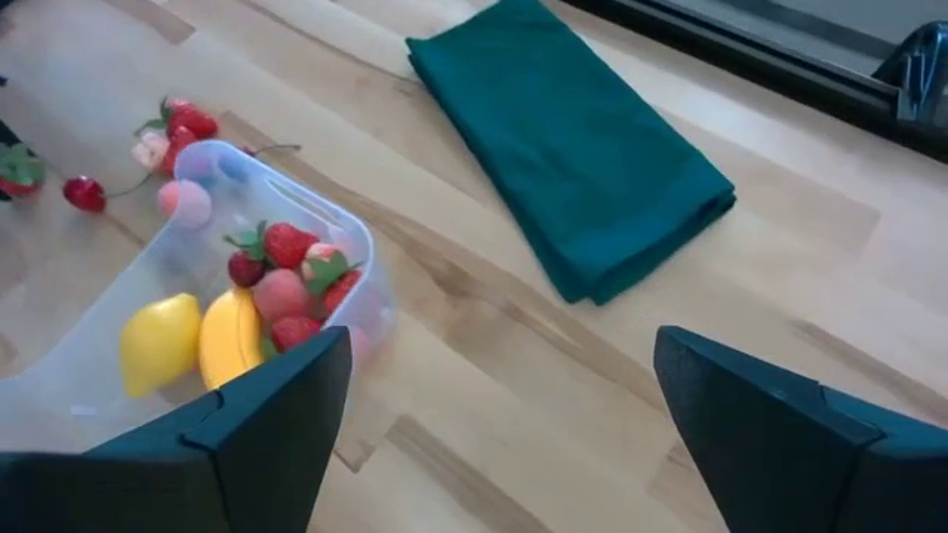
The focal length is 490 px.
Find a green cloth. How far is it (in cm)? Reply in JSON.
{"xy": [571, 165], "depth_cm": 31.9}
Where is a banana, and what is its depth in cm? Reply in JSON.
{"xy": [231, 336], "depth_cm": 27.0}
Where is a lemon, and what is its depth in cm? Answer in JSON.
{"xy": [157, 341], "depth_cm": 27.0}
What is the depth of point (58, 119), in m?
0.402
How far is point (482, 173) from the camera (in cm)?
33.5
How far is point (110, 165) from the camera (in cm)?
37.6
